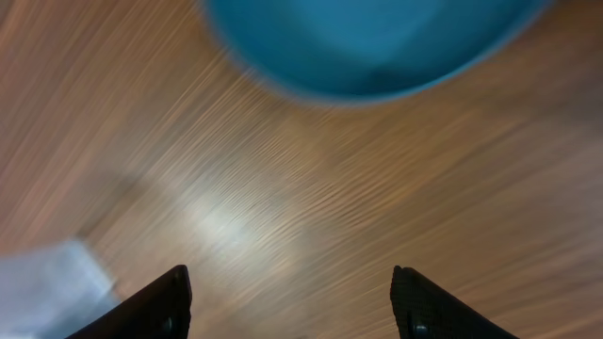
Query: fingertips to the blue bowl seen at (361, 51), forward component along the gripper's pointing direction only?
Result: Something like 5.8 in.
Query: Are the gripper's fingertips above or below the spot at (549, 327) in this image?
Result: In the image, the gripper's fingertips are above the spot at (549, 327).
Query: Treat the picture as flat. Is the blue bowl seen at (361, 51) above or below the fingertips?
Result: The blue bowl seen at (361, 51) appears above the fingertips in the picture.
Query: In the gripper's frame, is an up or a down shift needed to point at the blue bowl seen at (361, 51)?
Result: Move the gripper up.
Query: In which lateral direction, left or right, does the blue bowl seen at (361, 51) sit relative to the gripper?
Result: right
